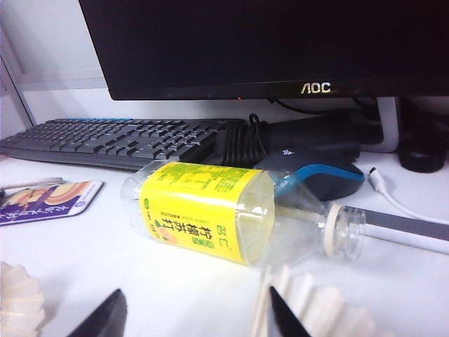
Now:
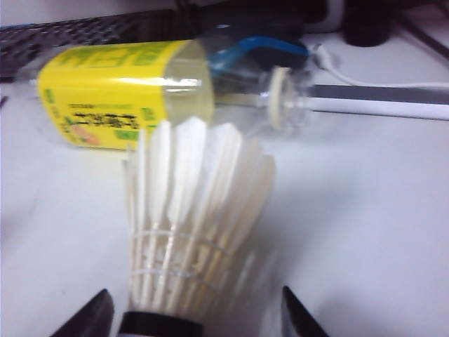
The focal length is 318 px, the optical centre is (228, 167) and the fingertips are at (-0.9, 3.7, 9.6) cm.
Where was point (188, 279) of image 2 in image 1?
out of view
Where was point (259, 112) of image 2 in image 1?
[315, 238]
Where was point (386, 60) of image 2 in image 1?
[440, 190]
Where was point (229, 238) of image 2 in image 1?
out of view
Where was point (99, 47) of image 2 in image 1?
[189, 166]
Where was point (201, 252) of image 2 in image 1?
out of view
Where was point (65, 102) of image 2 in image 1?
[158, 209]
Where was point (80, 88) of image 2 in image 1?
[171, 202]
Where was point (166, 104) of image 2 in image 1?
[237, 225]
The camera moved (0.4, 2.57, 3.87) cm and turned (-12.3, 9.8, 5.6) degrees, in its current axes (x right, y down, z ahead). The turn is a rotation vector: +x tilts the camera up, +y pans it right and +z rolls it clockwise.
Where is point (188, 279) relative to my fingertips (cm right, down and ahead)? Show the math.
Same point in image 1: out of view, so can't triangulate
Depth by eye: about 9.4 cm
Right of the camera = (x - centre x) * depth / focal length = (188 - 228) * 9.4 / 318 = -1.2 cm
Down from the camera = (y - centre y) * depth / focal length = (279 - 167) * 9.4 / 318 = 3.3 cm
Offset = (right, down, depth) - fingertips = (-1.2, 3.3, 9.4) - (-0.9, 3.7, 9.6) = (-0.3, -0.4, -0.2) cm
Between the fingers? yes
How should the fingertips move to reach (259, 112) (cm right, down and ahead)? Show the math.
Same point in image 1: (315, 238)
Lens distortion: small
With the camera's turn undone = (315, 238) rotated by (12.3, -9.8, -5.6) degrees = (260, 162)
Disparity in y = 162 - 112 = 50 px
Pixels from centre = 162 - 167 = -5 px
Depth = (focal length * move down - pixels from centre * move ahead) / disparity = (318 * 2.57 - (-5) * 3.87) / 50 = (817.26 - (-19.35)) / 50 = 836.61 / 50 = 16.7 cm
Right of the camera = (x - centre x) * depth / focal length = (259 - 228) * 16.7 / 318 = 1.6 cm
Down from the camera = (y - centre y) * depth / focal length = (112 - 167) * 16.7 / 318 = -2.9 cm
Offset = (right, down, depth) - fingertips = (1.6, -2.9, 16.7) - (-0.9, 3.7, 9.6) = (2.5, -6.6, 7.1) cm
Between the fingers? no
